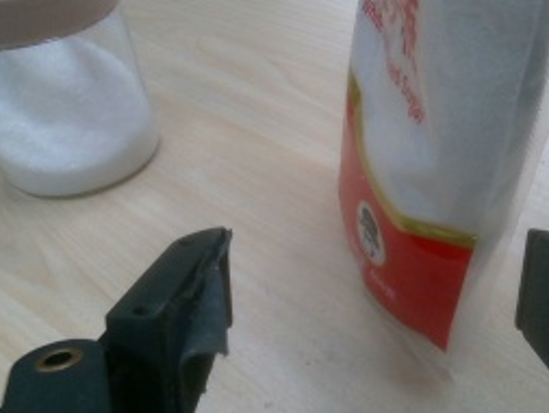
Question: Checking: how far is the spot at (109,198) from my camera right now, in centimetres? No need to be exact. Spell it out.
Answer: Twenty-four centimetres.

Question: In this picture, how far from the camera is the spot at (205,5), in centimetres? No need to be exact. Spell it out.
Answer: Forty-one centimetres.

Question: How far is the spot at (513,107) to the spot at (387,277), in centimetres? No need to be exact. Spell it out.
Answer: Seven centimetres.

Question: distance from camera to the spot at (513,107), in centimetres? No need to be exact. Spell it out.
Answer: Nine centimetres.

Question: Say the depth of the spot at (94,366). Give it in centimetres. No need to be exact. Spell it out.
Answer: Six centimetres.

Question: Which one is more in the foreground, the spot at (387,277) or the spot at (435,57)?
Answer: The spot at (435,57).

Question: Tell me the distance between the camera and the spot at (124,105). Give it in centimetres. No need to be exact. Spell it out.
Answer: Twenty-three centimetres.

